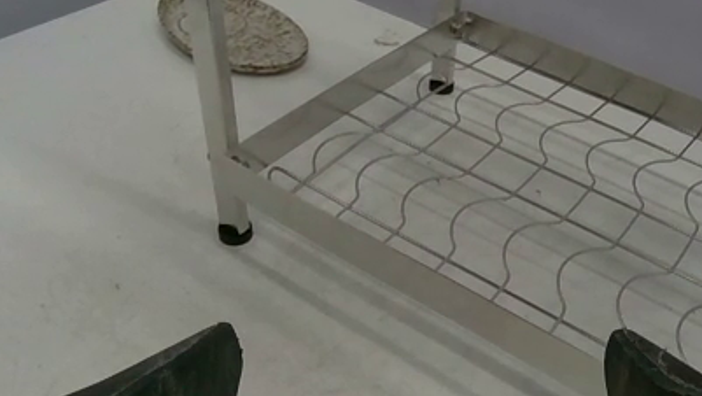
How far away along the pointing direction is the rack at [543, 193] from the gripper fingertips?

30.7 cm

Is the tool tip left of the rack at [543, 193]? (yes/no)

Yes

